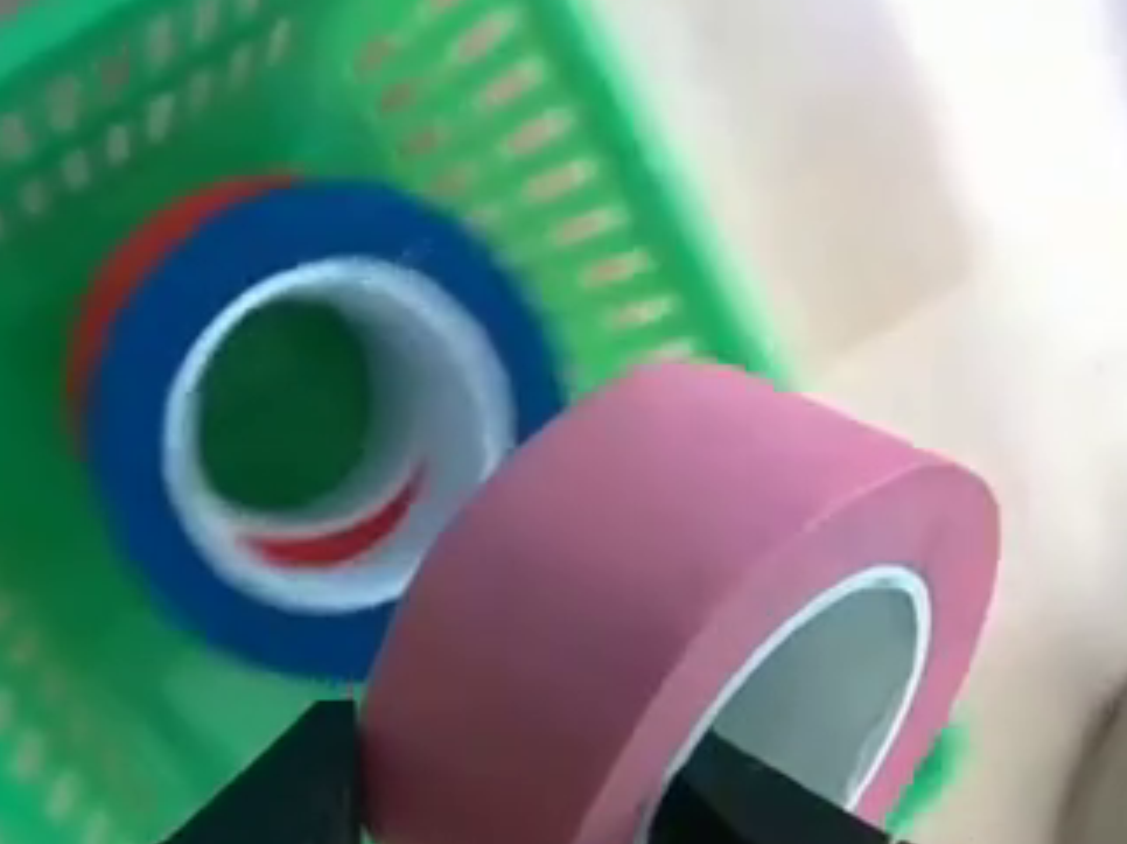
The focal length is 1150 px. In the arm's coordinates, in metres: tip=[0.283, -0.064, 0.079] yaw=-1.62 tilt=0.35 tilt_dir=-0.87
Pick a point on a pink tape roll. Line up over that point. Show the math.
Pink tape roll: at (684, 663)
Spot straight below the gripper: (516, 763)
Gap right in the picture ≈ 0.001 m
Gap up in the picture ≈ 0.016 m
Picture right, in the arm's axes = (cos(yaw), sin(yaw)) = (cos(-1.62), sin(-1.62)) = (-0.049, -0.999)
Picture up, in the arm's axes = (-sin(yaw), cos(yaw)) = (0.999, -0.049)
Move = gap right × picture right + gap up × picture up = 0.001 × (-0.049, -0.999) + 0.016 × (0.999, -0.049) = (0.016, -0.002) m
Goal = tip + move = (0.283, -0.064) + (0.016, -0.002) = (0.299, -0.066) m
Length of the move = √(0.016² + (-0.002)²) = 0.016 m
Lined up before the move (within 0.02 m)? 0.016 < 0.02, so yes
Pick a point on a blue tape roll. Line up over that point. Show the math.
Blue tape roll: at (306, 418)
Spot straight below the gripper: (516, 763)
Gap right in the picture ≈ -0.006 m
Gap up in the picture ≈ 0.034 m
Picture right, in the arm's axes = (cos(yaw), sin(yaw)) = (cos(-1.62), sin(-1.62)) = (-0.049, -0.999)
Picture up, in the arm's axes = (-sin(yaw), cos(yaw)) = (0.999, -0.049)
Move = gap right × picture right + gap up × picture up = -0.006 × (-0.049, -0.999) + 0.034 × (0.999, -0.049) = (0.034, 0.004) m
Goal = tip + move = (0.283, -0.064) + (0.034, 0.004) = (0.317, -0.060) m
Length of the move = √(0.034² + 0.004²) = 0.034 m
Lined up before the move (within 0.02 m)? 0.034 ≥ 0.02, so no
